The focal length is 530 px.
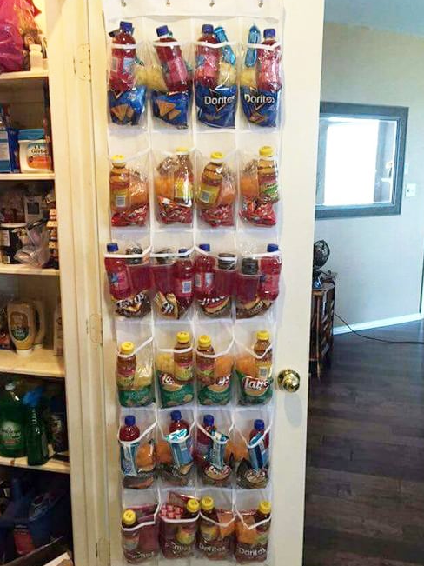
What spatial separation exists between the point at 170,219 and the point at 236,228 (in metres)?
0.18

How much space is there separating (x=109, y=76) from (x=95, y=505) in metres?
1.25

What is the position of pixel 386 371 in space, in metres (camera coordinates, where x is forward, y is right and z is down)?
(3.92, 1.27, 0.65)

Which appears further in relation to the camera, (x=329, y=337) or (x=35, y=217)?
(x=329, y=337)

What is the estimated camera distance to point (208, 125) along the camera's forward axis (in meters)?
1.37

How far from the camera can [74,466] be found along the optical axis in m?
1.65

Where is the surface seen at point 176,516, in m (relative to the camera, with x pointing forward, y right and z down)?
(1.55, -0.10, 0.68)

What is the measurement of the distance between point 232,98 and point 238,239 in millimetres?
357

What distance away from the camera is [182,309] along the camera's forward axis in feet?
4.72

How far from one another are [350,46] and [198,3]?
3.37 m

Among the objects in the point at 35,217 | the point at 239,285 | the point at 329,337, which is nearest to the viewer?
the point at 239,285

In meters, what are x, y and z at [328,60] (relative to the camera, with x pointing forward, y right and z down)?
(4.23, 0.92, -1.75)

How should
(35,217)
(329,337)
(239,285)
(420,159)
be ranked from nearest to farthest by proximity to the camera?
(239,285) → (35,217) → (329,337) → (420,159)

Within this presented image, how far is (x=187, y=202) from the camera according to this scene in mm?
1378

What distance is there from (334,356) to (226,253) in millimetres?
3015

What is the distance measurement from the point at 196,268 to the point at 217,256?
0.06 m

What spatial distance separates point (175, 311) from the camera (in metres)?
1.43

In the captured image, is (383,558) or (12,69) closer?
(12,69)

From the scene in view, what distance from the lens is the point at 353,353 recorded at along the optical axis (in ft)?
14.0

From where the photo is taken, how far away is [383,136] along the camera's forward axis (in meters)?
4.60

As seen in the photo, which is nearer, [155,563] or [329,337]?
[155,563]

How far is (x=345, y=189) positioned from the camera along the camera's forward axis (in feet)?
14.8

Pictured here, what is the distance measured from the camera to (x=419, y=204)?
4881mm
